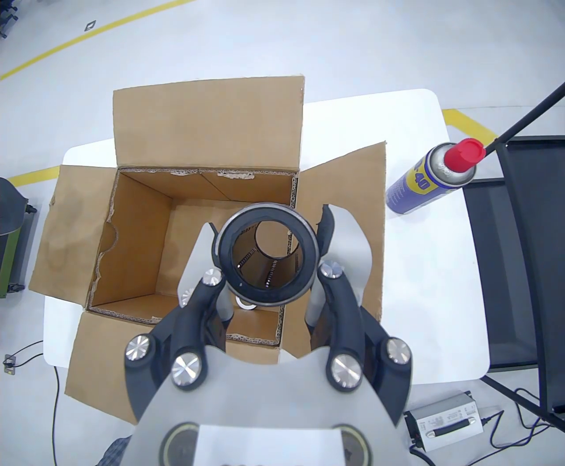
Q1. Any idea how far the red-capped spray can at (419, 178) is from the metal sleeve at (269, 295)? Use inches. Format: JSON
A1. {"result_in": 12}

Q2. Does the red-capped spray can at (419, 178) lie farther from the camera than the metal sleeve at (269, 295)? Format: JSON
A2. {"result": true}

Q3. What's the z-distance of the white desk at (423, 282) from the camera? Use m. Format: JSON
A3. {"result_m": 0.38}

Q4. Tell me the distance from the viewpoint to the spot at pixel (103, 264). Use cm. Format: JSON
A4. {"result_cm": 33}

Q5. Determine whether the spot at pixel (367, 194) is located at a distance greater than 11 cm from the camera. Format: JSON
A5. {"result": true}

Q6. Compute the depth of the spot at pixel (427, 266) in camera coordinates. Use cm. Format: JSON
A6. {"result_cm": 38}

